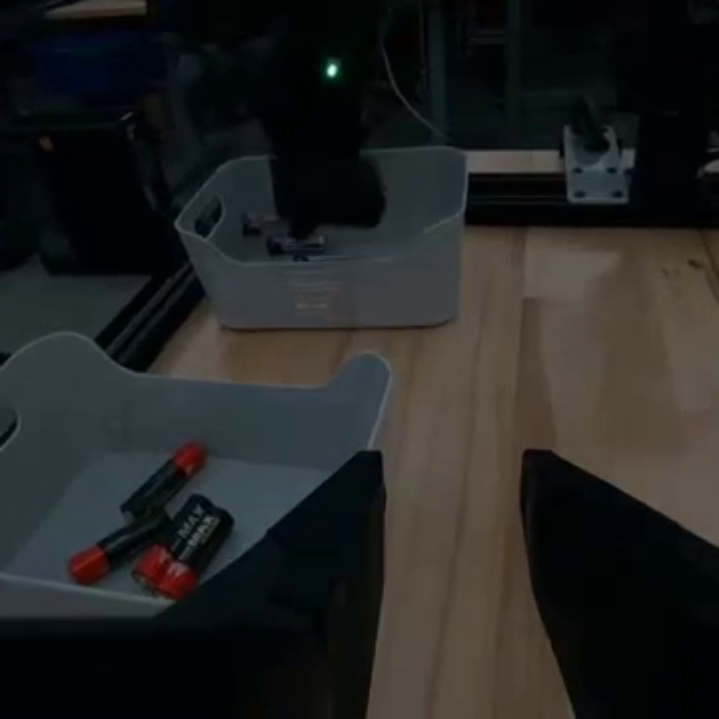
Right now, the battery at x=184, y=462 is 26.4 centimetres from the gripper tips.
